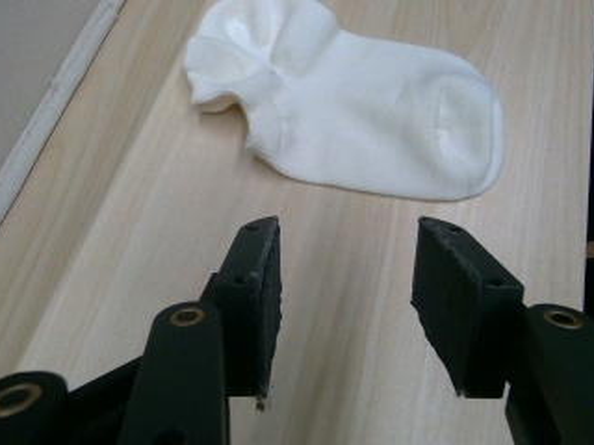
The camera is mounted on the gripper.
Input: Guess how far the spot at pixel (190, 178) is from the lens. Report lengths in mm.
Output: 179mm or so.
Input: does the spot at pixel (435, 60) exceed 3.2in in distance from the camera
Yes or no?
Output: Yes
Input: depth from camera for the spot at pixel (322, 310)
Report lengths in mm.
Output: The camera is 161mm from the spot at pixel (322, 310).
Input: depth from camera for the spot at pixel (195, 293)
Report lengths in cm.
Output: 16.3cm from the camera.
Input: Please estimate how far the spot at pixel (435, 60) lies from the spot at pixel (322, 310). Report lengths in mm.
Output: Roughly 132mm.
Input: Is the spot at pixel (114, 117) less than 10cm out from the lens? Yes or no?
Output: No
